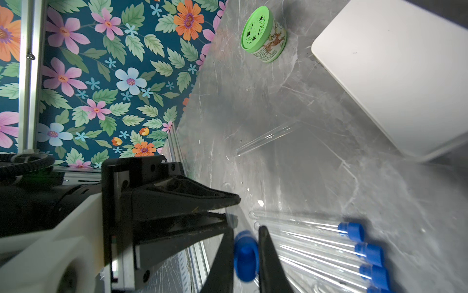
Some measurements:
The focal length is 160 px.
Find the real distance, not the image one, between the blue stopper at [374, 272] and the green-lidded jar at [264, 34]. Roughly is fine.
About 298 millimeters

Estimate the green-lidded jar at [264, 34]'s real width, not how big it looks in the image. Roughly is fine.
About 79 millimeters

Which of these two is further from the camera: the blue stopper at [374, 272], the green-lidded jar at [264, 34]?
The green-lidded jar

